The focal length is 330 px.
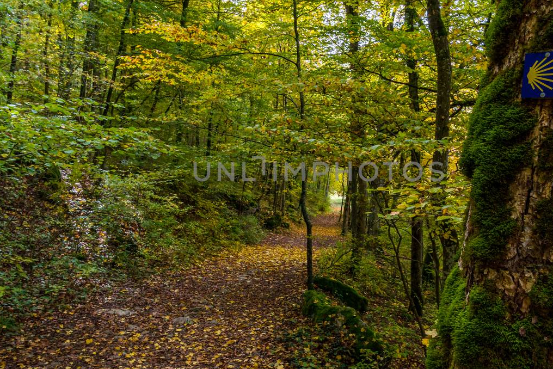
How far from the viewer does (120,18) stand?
33.6ft

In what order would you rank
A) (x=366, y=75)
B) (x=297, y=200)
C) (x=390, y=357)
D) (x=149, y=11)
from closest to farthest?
(x=390, y=357)
(x=366, y=75)
(x=149, y=11)
(x=297, y=200)

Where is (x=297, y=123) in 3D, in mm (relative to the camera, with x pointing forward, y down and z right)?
(6349, -1193, 464)

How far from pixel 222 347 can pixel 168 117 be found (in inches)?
280

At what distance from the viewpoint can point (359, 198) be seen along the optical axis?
27.1 ft

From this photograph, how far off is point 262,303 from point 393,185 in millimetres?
4512

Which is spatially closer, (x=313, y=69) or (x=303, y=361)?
(x=303, y=361)

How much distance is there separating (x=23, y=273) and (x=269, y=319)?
168 inches

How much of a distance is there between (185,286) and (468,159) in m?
7.53

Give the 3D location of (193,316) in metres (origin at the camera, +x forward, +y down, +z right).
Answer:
(6.68, 2.46, -1.47)

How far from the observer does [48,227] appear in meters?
7.61

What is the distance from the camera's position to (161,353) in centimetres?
545

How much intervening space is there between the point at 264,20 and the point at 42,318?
10.2 m

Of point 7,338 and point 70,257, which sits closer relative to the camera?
point 7,338

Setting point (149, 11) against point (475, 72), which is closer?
point (475, 72)

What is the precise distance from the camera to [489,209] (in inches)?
56.4

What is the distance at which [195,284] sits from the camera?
822 centimetres

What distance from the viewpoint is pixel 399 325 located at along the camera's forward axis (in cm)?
633

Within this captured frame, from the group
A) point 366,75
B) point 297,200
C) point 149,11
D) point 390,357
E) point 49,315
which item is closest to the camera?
point 390,357

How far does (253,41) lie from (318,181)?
17973 millimetres

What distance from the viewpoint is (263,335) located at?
603 centimetres

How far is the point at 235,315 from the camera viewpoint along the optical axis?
680cm

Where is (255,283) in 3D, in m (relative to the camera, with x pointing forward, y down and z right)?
(8.64, 2.45, -0.42)
